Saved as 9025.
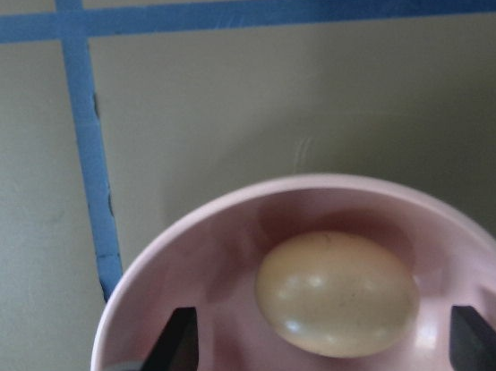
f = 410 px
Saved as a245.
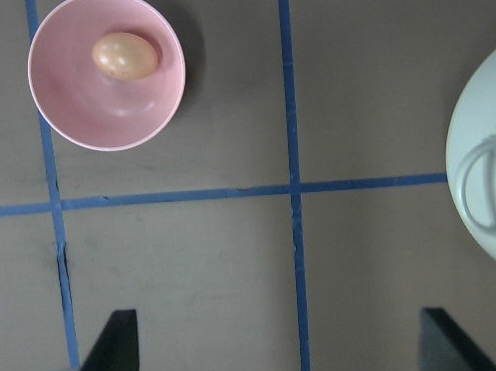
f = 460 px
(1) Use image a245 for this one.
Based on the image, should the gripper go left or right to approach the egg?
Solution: left
